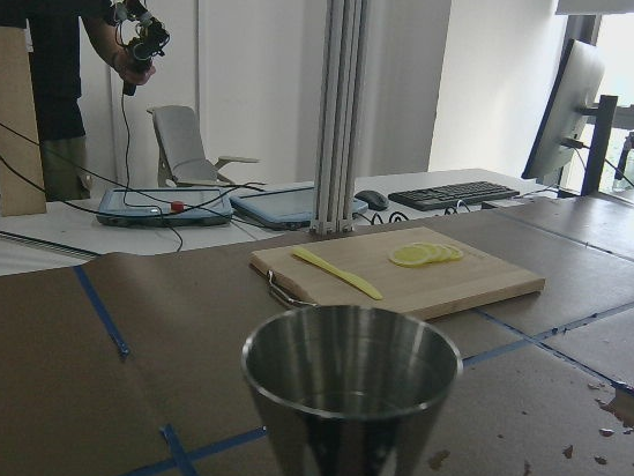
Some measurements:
Q1. Find the distance between the spot at (82, 154) and the spot at (591, 403). (in m)
A1. Approximately 1.490 m

Q2. Find the distance between the spot at (322, 292) and the spot at (265, 230). (in m)
A2. Approximately 0.578 m

Q3. Judge whether the spot at (593, 446) lies more than 0.78 m away from the camera. Yes or no?
A3. No

Q4. the depth at the spot at (82, 154)? (in m)
A4. Approximately 1.566 m

Q5. the depth at the spot at (490, 453)? (in m)
A5. Approximately 0.397 m

Q6. I need to know if the spot at (322, 292) is closer than 0.8 m to the camera. Yes or no?
A6. Yes

